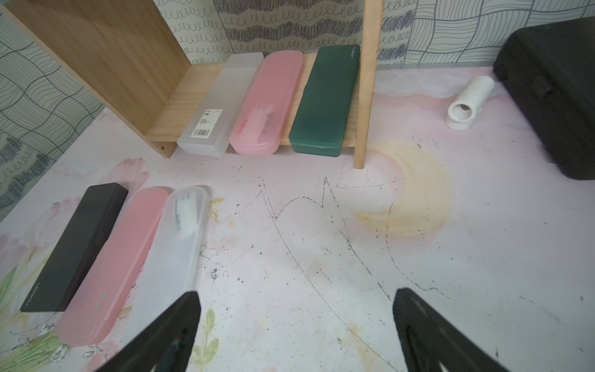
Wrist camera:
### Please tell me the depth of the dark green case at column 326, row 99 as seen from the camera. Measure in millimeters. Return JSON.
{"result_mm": 293}

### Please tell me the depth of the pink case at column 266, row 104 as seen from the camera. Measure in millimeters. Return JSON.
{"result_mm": 324}

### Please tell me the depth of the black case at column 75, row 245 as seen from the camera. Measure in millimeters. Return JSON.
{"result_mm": 339}

